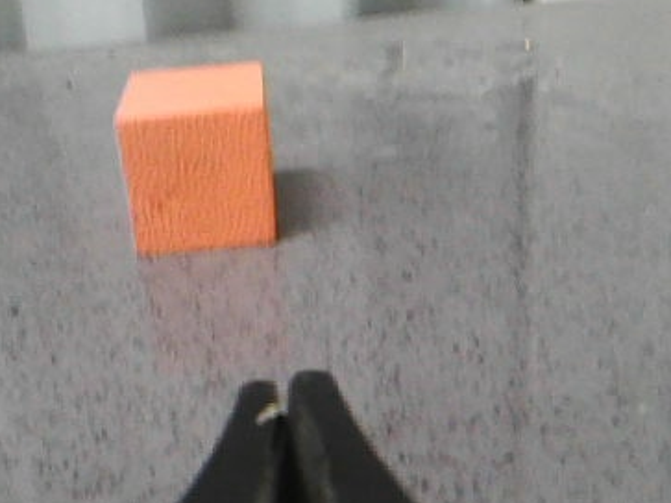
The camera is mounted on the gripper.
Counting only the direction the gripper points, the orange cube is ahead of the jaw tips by 24.4 cm.
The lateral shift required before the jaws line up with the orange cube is 4.0 cm left.
